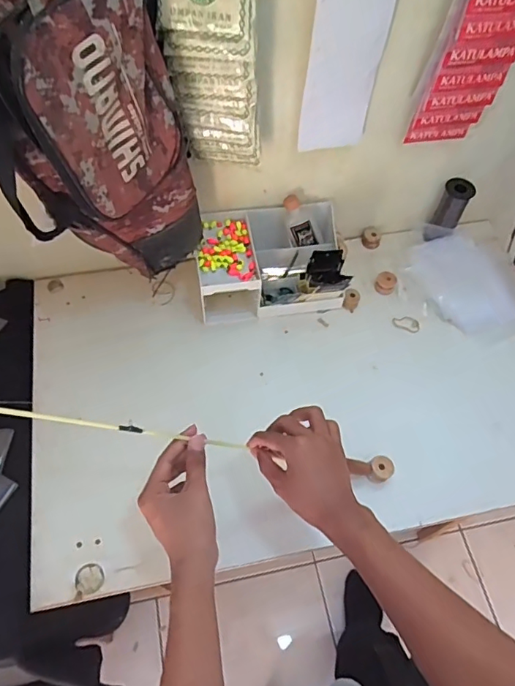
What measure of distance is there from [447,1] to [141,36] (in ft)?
1.17

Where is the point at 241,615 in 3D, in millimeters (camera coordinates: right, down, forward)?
(-38, 636, 1204)

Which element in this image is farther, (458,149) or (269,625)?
(269,625)

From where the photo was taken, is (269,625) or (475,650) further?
(269,625)

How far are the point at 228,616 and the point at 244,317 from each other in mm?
780

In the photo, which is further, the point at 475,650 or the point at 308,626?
the point at 308,626

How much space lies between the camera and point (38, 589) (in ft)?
2.04

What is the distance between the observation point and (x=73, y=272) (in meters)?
0.87

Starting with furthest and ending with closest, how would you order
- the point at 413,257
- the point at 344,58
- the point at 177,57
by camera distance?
1. the point at 413,257
2. the point at 344,58
3. the point at 177,57

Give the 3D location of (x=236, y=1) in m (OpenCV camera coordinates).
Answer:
(-0.020, -0.329, 0.496)

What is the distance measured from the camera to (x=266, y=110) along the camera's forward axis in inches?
26.58

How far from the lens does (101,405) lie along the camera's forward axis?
2.435 ft

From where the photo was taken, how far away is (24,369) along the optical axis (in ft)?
2.50

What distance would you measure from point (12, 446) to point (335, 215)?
616 mm

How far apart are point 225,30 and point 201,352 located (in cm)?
43.4

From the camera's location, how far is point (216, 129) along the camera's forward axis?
0.63 metres

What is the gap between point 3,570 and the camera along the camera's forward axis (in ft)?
2.04

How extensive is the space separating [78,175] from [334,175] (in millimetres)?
455

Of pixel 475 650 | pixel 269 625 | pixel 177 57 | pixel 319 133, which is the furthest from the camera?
pixel 269 625

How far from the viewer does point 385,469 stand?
0.69 metres

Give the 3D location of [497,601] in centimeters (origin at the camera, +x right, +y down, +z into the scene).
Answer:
(59.1, 63.6, 126.8)

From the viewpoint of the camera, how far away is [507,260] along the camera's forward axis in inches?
35.46

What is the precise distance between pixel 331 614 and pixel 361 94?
1.11 meters
